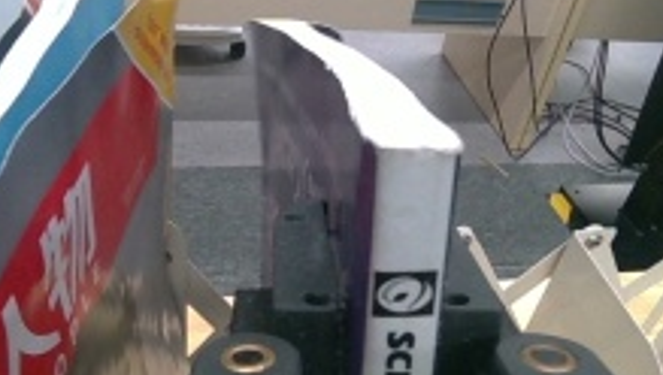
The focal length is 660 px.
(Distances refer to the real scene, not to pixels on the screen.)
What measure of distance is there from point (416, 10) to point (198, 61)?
2.460 ft

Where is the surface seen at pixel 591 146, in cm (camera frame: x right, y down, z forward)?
(74.5, -11.6, 194.6)

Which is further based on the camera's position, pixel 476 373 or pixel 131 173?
pixel 131 173

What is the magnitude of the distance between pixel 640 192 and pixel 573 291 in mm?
1406

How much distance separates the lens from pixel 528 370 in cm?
7.0

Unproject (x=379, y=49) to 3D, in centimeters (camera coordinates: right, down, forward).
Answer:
(15.6, -45.5, 221.9)

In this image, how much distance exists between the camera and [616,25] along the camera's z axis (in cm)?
167.0

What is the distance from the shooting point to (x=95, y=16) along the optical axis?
16.4 centimetres

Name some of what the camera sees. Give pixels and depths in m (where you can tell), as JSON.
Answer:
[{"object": "science fiction book", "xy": [373, 249]}, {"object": "red-and-blue covered book", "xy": [10, 325], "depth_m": 0.108}]

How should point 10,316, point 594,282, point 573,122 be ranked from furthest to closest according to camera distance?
point 573,122, point 594,282, point 10,316

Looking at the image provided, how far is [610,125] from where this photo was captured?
1.941 m

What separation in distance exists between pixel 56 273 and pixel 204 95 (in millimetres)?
1776

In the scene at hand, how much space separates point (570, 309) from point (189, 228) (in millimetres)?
1180

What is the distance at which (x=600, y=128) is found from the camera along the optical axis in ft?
6.364

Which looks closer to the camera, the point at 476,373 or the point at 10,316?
the point at 476,373

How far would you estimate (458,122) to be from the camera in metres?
1.937

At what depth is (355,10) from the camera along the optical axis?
1504 mm

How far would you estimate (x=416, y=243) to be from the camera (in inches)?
2.64
